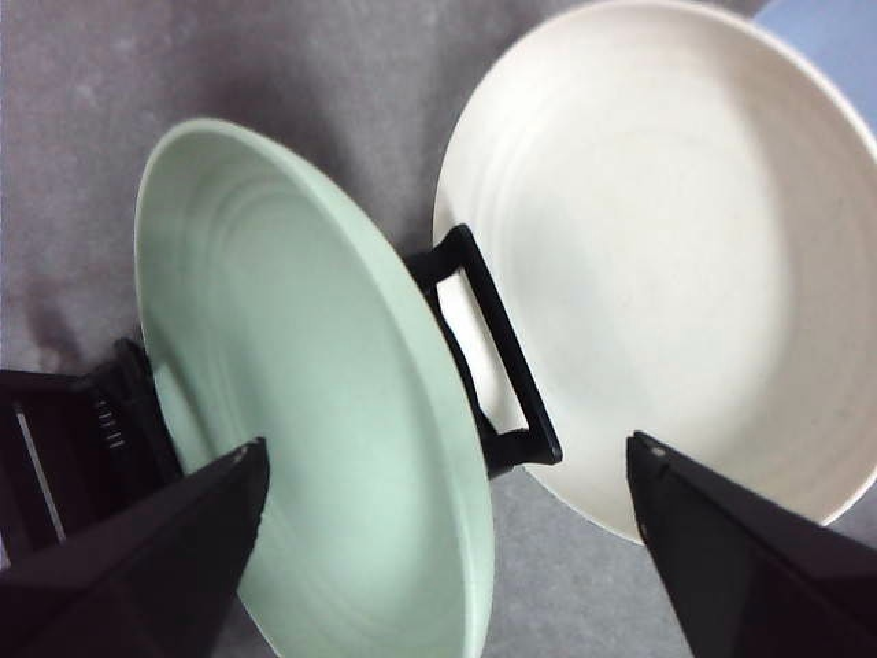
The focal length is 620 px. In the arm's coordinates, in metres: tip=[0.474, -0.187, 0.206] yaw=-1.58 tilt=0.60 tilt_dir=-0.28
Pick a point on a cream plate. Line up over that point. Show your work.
Cream plate: at (658, 247)
Going straight down, the gripper lands at: (441, 456)
Gap right in the image: about 0.099 m
Gap up in the image: about 0.082 m
Image right, in the arm's axes = (cos(yaw), sin(yaw)) = (cos(-1.58), sin(-1.58)) = (-0.009, -1.000)
Image up, in the arm's axes = (-sin(yaw), cos(yaw)) = (1.000, -0.009)
Move = gap right * image right + gap up * image up = 0.099 * (-0.009, -1.000) + 0.082 * (1.000, -0.009) = (0.081, -0.100) m
Target = tip + move = (0.474, -0.187) + (0.081, -0.100) = (0.555, -0.287) m
Distance to move = sqrt(0.081^2 + (-0.100)^2) = 0.129 m
Lined up before the move (within 0.02 m)? 0.129 >= 0.02, so no
